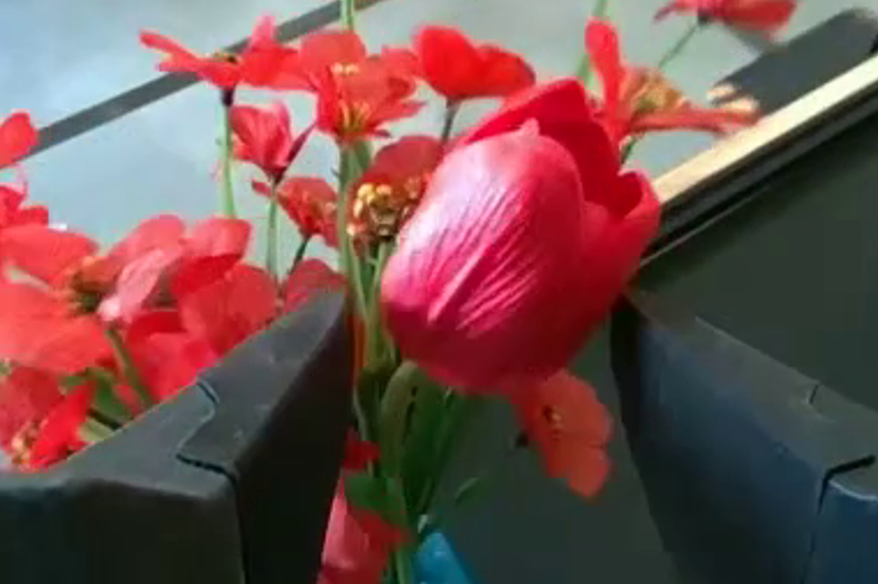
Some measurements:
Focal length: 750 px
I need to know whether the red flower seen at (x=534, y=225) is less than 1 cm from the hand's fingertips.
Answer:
no
